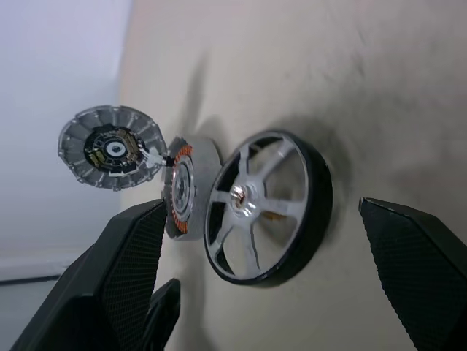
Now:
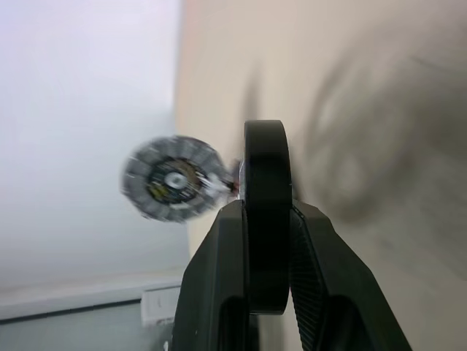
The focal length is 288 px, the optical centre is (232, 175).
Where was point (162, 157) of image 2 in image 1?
[103, 124]
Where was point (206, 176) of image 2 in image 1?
[145, 148]
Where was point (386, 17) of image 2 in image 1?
[308, 31]
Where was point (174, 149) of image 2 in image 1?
[116, 117]
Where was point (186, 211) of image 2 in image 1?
[122, 180]
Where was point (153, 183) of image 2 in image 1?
[92, 148]
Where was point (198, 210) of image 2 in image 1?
[136, 182]
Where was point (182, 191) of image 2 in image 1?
[119, 159]
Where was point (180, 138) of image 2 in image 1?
[123, 107]
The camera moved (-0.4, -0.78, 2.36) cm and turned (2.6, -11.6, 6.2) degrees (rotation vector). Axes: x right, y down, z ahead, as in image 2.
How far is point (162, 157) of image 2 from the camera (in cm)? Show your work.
Same point in image 1: (103, 124)
Lens distortion: small
Without the rotation = (103, 124) rotated by (-2.6, 11.6, -6.2) degrees = (165, 150)
Disparity in y = 150 - 157 = -7 px, too small to triangulate
Estimated depth ≈ 23.8 cm
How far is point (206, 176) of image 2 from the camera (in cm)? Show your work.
Same point in image 1: (145, 148)
Lens distortion: small
Without the rotation = (145, 148) rotated by (-2.6, 11.6, -6.2) degrees = (204, 168)
Disparity in y = 168 - 176 = -8 px, too small to triangulate
Estimated depth ≈ 26.2 cm
